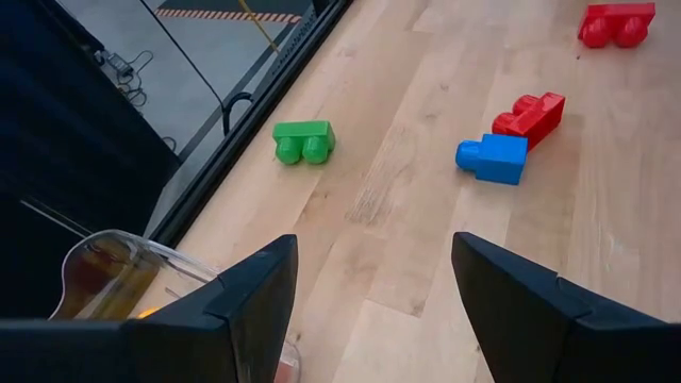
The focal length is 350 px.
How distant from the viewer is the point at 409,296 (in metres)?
0.28

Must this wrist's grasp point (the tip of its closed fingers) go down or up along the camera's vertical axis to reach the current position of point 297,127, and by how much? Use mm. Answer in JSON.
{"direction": "up", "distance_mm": 94}

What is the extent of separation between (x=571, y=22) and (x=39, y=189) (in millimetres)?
1437

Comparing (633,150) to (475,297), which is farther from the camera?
(633,150)

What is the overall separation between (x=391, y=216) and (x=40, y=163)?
128.4 cm

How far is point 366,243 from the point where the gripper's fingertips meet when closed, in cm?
21.2

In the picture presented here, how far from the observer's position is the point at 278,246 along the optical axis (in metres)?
0.10

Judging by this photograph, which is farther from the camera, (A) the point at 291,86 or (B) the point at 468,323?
(A) the point at 291,86

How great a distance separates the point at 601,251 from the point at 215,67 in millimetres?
2418

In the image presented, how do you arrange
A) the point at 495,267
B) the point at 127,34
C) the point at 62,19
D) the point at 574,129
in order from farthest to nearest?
the point at 127,34 > the point at 62,19 > the point at 574,129 > the point at 495,267

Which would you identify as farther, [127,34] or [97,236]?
[127,34]

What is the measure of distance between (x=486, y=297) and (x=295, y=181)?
310 millimetres

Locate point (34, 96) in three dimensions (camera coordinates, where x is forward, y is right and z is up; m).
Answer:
(1.096, -0.991, 0.318)

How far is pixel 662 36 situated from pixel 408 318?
430 millimetres

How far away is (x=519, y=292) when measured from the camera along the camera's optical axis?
71 mm

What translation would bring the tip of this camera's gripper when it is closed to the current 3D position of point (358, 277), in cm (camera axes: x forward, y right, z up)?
(19.2, 0.3, -5.3)

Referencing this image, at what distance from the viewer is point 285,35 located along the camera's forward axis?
90.61 inches

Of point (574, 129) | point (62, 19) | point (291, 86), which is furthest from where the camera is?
point (62, 19)

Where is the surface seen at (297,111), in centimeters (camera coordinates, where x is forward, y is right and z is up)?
(44.6, -5.9, 10.9)

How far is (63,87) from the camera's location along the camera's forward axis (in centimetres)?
118.6

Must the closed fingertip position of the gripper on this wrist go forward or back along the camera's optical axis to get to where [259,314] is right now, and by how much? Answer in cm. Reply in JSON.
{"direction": "back", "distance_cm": 3.6}

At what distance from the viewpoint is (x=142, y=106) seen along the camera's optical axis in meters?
2.18

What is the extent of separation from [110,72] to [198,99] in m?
0.96

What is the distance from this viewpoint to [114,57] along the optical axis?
2.60 m

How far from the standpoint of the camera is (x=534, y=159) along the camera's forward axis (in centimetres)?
33.2

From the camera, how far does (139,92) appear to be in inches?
89.93

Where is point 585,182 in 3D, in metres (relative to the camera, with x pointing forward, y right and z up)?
(0.307, 0.218, 0.011)
